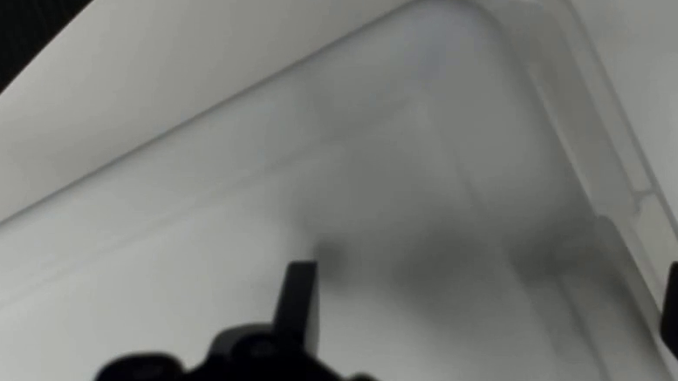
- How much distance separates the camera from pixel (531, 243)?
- The camera is 6.2 inches from pixel (531, 243).
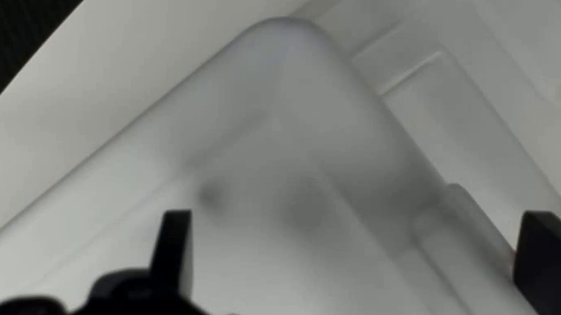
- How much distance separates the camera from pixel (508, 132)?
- The camera is 11.1 inches from pixel (508, 132).
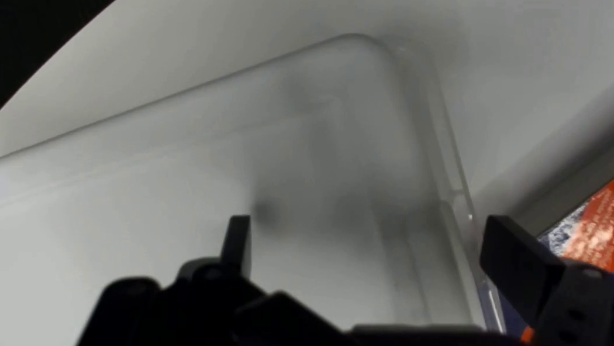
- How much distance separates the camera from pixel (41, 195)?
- The camera is 6.6 inches from pixel (41, 195).
